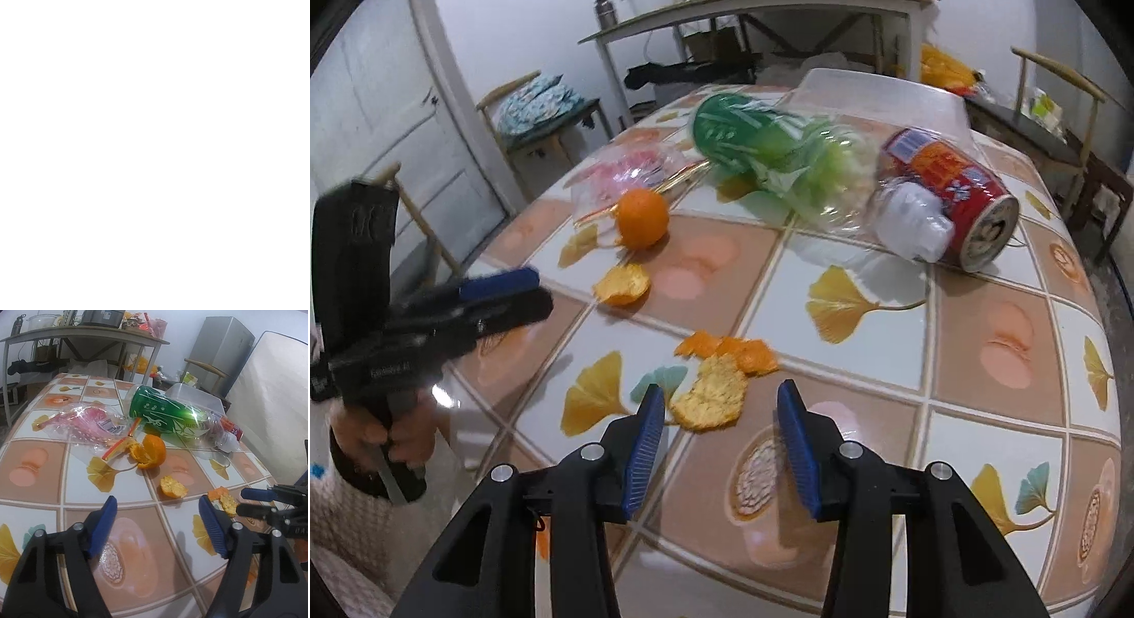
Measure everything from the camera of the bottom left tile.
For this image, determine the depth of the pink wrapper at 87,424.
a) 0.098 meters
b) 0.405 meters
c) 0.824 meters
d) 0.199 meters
d
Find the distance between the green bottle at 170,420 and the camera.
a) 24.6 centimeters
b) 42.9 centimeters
a
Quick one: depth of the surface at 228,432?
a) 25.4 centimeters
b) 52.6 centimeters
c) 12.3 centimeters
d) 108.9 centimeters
a
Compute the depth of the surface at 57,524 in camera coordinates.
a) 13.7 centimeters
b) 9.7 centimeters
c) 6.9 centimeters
b
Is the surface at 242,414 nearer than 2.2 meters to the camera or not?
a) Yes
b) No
a
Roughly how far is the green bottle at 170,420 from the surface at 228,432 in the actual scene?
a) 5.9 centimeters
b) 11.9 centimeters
b
